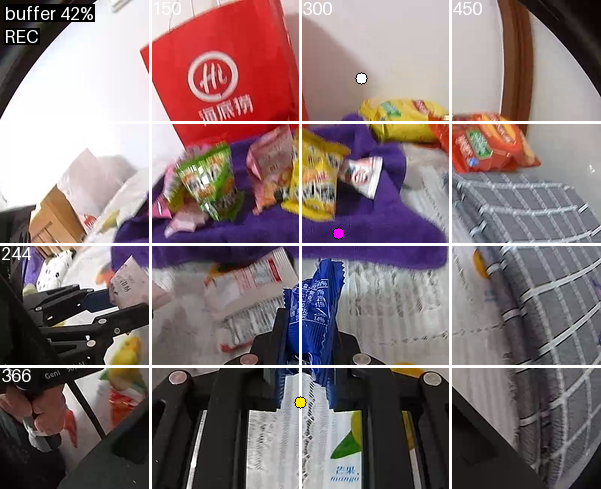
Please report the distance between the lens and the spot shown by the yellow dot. I'd say 0.131 m.
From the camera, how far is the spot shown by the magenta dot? About 0.176 m.
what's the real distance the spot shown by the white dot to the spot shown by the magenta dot Looks like 0.371 m.
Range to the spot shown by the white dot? About 0.338 m.
